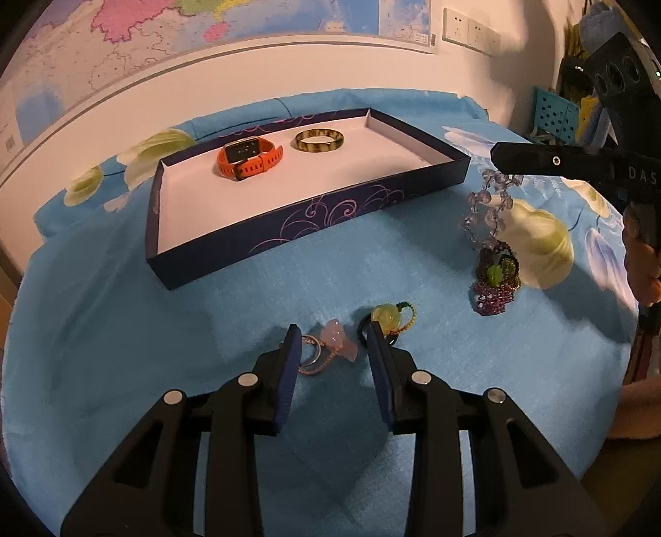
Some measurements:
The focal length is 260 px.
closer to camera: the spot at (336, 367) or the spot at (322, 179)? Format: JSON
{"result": "spot at (336, 367)"}
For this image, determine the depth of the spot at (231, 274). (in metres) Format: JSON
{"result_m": 0.160}
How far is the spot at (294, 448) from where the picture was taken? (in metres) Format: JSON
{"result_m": 0.093}
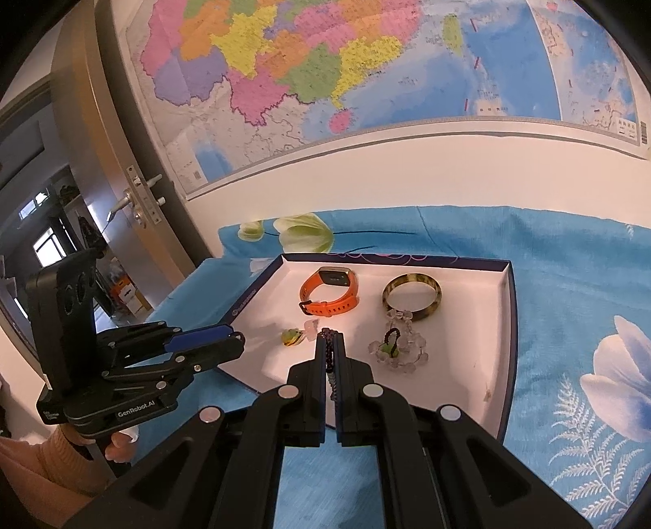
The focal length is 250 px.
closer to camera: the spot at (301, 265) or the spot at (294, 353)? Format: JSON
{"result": "spot at (294, 353)"}
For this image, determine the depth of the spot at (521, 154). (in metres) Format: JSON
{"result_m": 0.187}
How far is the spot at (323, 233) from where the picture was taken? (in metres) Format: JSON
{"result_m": 0.392}
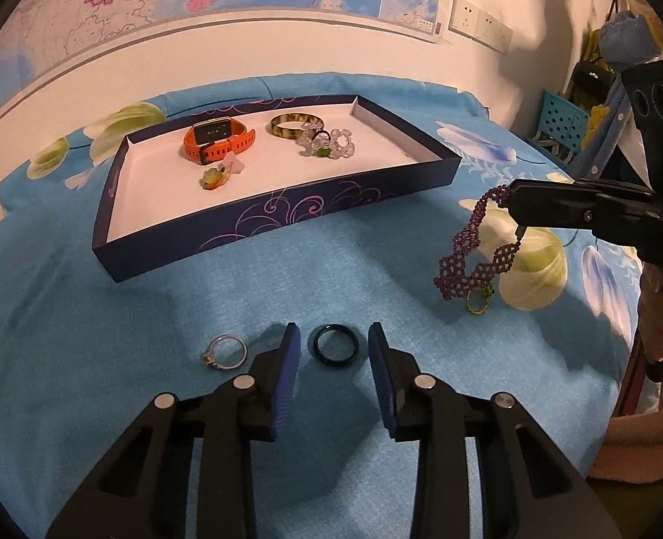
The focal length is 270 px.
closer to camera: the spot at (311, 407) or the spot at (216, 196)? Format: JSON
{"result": "spot at (311, 407)"}
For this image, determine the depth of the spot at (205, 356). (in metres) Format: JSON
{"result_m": 0.114}
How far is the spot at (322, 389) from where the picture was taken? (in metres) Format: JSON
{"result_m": 0.113}
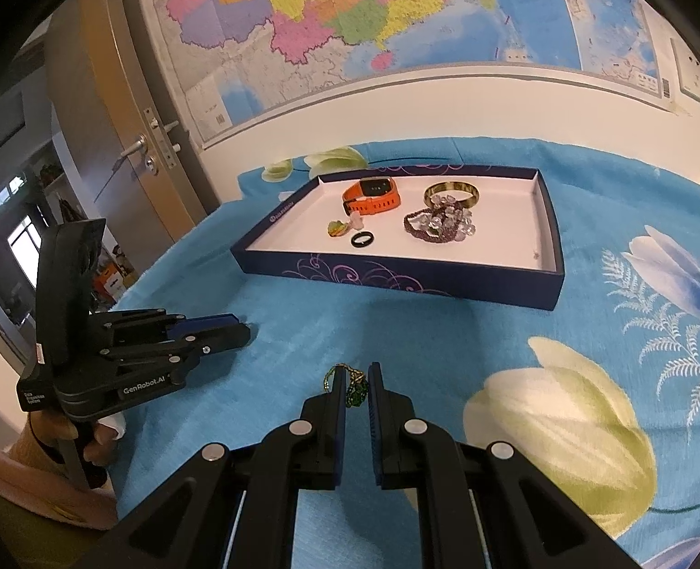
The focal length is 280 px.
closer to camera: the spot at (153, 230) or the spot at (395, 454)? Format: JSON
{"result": "spot at (395, 454)"}
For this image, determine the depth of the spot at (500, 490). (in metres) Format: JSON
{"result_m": 0.044}
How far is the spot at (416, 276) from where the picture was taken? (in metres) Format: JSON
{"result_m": 0.186}
